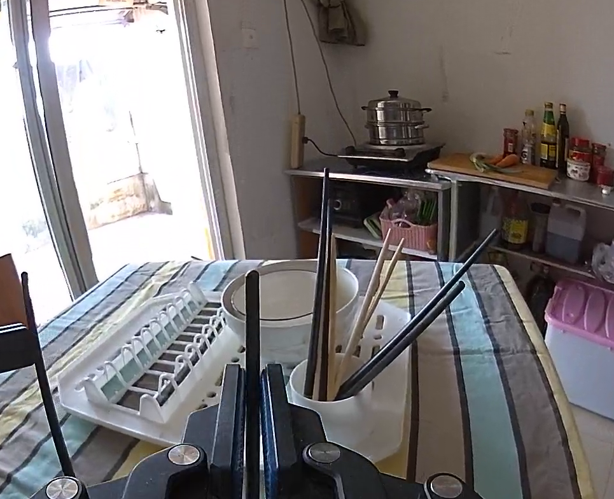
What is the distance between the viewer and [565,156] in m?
1.259

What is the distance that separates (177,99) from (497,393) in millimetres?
1589

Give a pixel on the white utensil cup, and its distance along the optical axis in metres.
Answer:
(336, 405), 0.278 metres

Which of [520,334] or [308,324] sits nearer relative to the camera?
[308,324]

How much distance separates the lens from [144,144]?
3087 millimetres

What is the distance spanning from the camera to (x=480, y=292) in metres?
0.554

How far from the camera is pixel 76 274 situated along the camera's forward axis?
121.5 cm

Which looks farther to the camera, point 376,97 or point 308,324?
point 376,97

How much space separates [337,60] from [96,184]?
85.00 inches

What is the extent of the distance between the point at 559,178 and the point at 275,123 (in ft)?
3.772

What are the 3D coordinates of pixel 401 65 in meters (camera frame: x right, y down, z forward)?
(0.467, -0.858, 1.665)

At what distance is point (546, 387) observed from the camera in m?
0.351

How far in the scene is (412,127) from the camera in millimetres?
1475

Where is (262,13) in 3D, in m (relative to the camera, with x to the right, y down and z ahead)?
(-0.150, -1.001, 1.434)

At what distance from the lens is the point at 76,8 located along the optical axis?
7.460 ft

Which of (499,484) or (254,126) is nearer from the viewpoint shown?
(499,484)

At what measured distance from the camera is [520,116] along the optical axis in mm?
1390

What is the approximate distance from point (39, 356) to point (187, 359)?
0.297 meters
